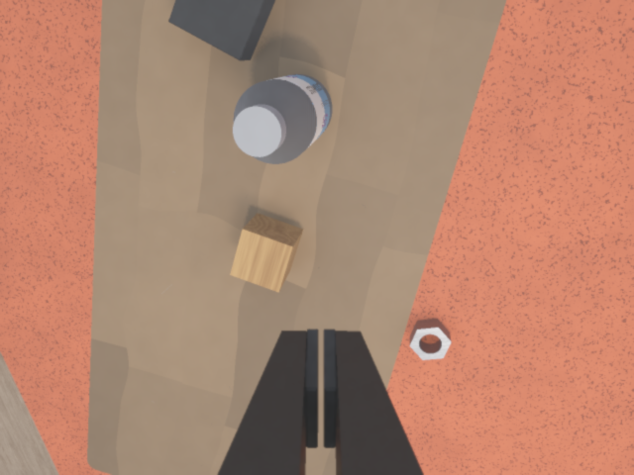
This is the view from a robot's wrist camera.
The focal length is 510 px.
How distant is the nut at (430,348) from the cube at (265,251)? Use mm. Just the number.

179

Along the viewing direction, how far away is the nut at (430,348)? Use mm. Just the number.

467

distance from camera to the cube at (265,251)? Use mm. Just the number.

421

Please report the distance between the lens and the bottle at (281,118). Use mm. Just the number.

306

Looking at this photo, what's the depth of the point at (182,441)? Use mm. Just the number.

570

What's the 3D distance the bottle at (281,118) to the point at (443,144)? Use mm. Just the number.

162

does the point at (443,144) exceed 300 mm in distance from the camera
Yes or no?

Yes

